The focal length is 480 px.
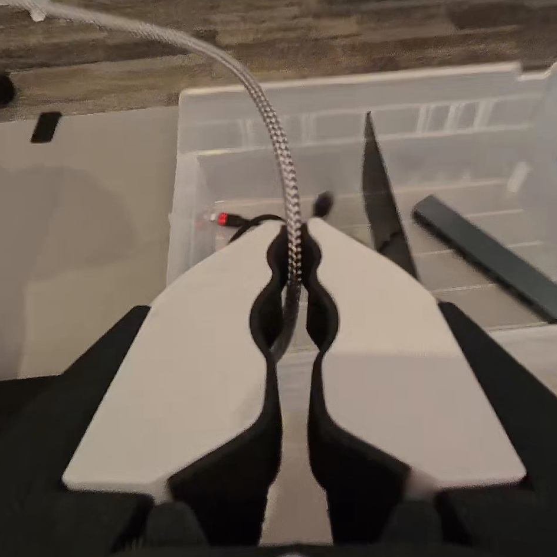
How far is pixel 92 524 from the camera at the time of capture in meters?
0.063

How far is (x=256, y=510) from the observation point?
0.875ft

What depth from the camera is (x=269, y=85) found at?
32.9 centimetres

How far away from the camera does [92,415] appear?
0.076 metres

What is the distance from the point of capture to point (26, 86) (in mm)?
1820

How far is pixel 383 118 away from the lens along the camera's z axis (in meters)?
0.353

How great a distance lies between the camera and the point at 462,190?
0.400m

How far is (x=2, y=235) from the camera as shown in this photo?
1.325 ft

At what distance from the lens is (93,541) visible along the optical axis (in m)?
0.061
